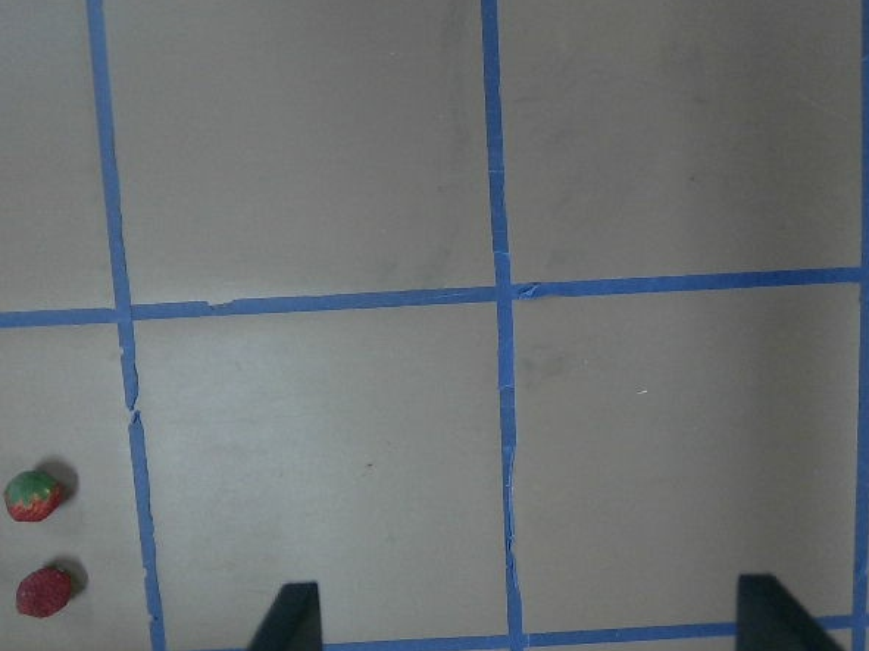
The distance between the lens and the strawberry at pixel [34, 494] is 43.3 centimeters.
In the photo, the strawberry at pixel [34, 494] is found to the left of the gripper.
